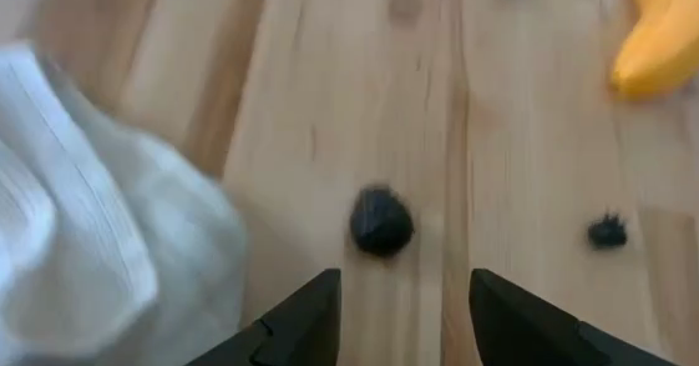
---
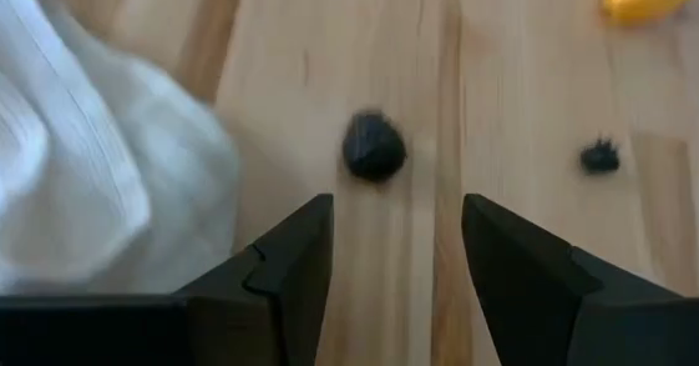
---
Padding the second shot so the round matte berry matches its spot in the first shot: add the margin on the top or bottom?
top
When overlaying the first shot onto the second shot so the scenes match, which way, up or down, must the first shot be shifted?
up
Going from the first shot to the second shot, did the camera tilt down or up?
down
